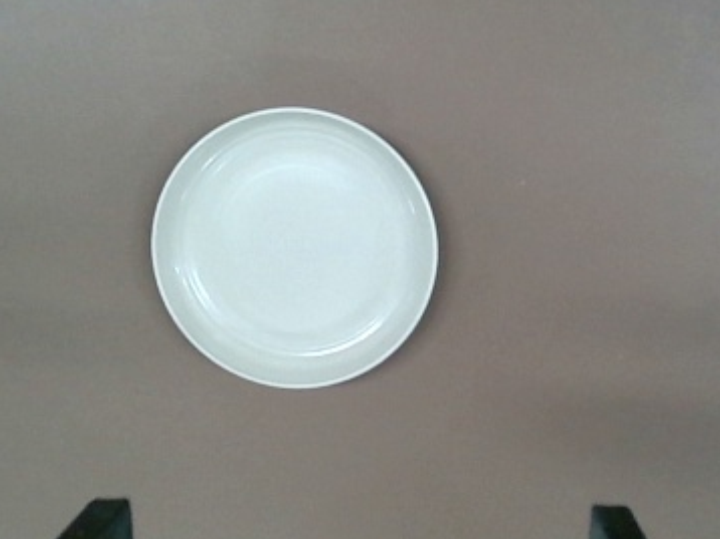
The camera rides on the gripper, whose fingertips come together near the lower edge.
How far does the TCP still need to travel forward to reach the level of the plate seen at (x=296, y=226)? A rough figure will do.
0.40 metres
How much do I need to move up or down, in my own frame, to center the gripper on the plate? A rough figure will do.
Up by 0.02 metres
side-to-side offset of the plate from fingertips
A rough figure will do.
Left by 0.07 metres
